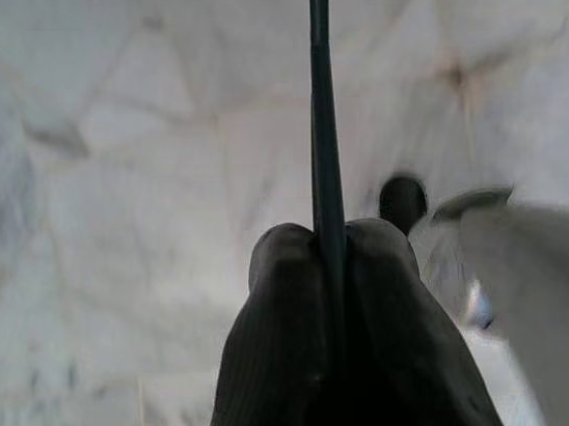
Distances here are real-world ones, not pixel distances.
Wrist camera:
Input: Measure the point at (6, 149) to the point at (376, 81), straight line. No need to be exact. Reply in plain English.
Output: It comes to 24 inches.
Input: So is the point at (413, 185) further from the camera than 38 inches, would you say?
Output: No.
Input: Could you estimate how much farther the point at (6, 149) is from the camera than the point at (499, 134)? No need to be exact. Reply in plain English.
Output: by 5 inches
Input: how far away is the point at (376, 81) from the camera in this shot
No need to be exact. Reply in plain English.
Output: It's roughly 24 inches from the lens.
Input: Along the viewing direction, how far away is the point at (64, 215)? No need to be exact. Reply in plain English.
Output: The depth is 28 inches.
